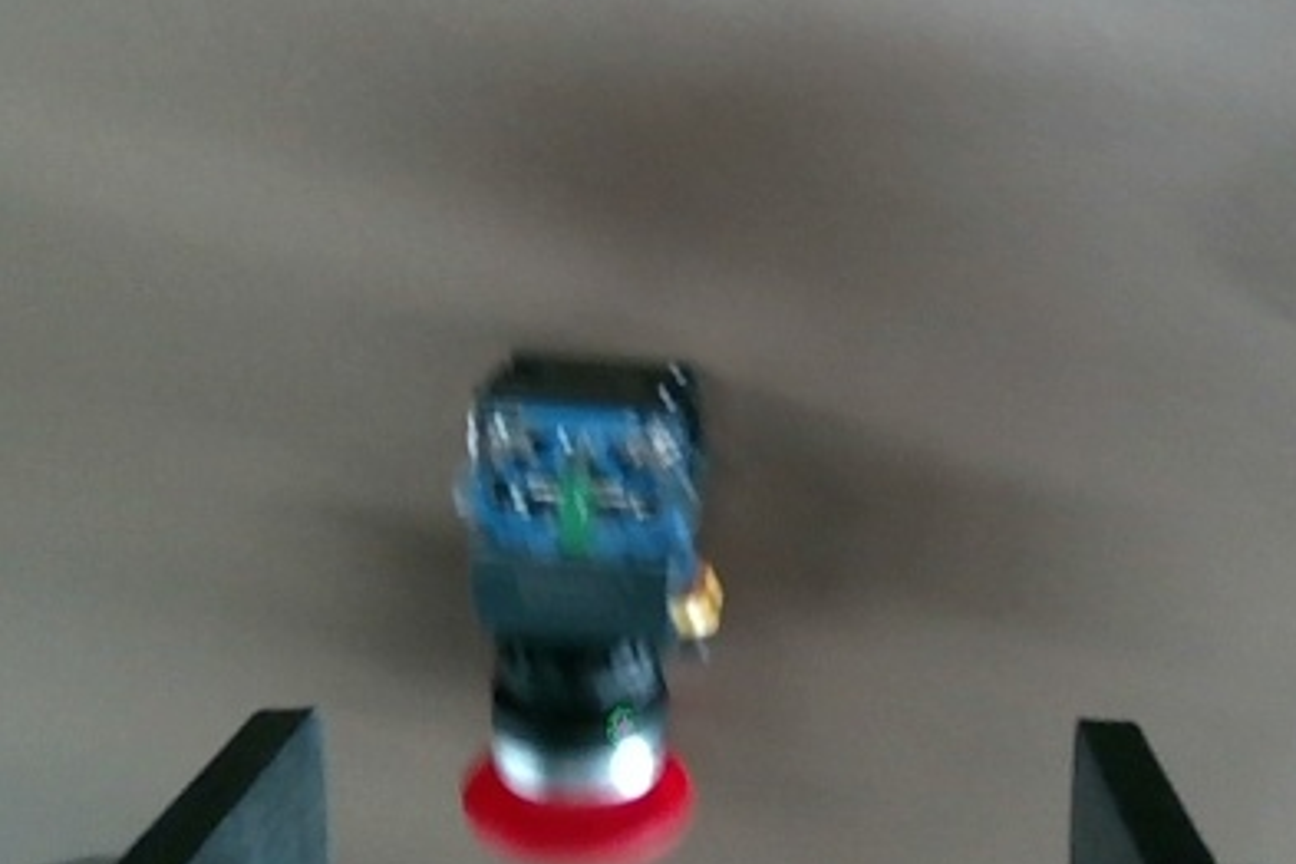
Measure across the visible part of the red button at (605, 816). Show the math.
Real span ≈ 3.7 cm
Opposite edges: (466, 816), (690, 816)
Span in the image = 690 - 466 = 224 px
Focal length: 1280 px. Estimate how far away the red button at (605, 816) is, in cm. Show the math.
Distance = focal length × real span / span in the image = 1280 × 3.7 / 224 = 21.1 cm
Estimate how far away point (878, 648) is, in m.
0.231
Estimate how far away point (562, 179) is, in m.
0.212
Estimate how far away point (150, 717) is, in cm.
23.6
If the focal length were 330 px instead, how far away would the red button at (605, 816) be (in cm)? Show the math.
Distance = focal length × real span / span in the image = 330 × 3.7 / 224 = 5.5 cm
